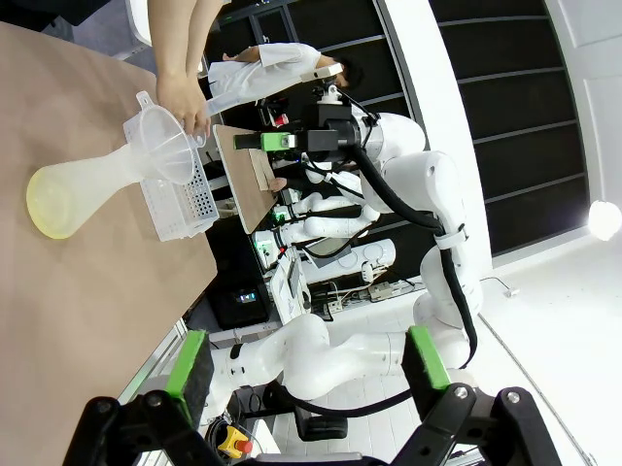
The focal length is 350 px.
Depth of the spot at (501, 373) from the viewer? Roughly 2.88 metres.
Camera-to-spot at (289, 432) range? Roughly 2.80 metres.
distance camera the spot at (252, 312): Roughly 2.76 metres.
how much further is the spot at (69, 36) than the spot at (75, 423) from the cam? Roughly 0.70 metres.
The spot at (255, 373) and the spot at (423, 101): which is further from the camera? The spot at (423, 101).
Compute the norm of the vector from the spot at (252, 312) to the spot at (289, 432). Roughly 1.17 metres.
